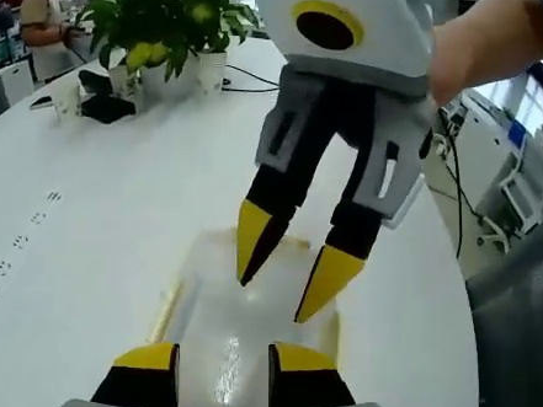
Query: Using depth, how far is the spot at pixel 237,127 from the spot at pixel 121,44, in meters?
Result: I'd say 0.28 meters.
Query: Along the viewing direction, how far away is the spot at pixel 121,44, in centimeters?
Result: 37 centimeters from the camera.
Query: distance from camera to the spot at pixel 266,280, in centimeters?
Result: It's about 24 centimeters away.
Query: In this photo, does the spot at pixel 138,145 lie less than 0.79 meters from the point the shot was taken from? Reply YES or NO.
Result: YES
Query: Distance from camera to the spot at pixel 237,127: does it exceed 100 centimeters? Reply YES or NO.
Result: NO
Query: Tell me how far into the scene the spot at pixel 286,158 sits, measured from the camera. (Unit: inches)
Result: The camera is 5 inches from the spot at pixel 286,158.
